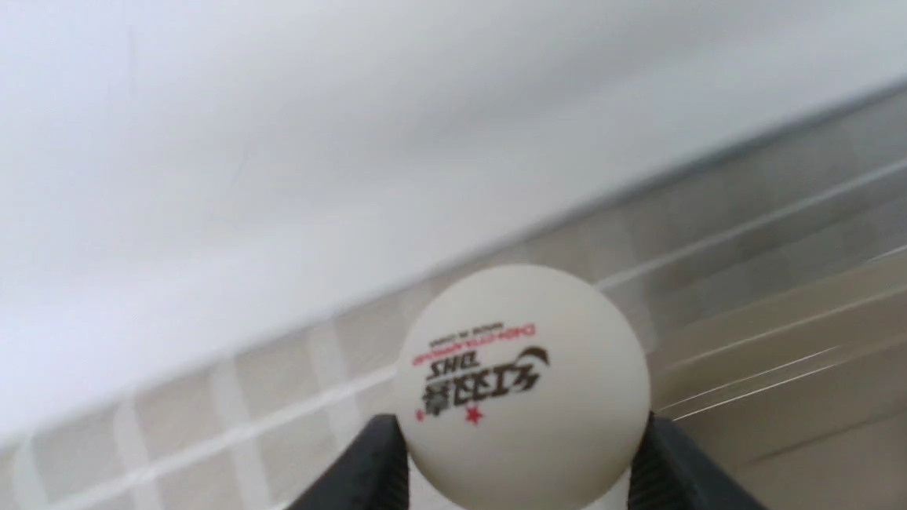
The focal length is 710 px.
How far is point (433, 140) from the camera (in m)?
0.282
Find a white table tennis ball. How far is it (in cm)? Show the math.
Location: (521, 383)
Edge pixels: (397, 403), (648, 383)
Apparent size = √((648 - 397)² + (403 - 383)²) = 252 px
Real size ≈ 3.8 cm
Depth = focal length · real size / apparent size = 710 · 3.8 / 252 = 10.7 cm
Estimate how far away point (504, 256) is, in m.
0.324
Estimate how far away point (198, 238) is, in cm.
29.1
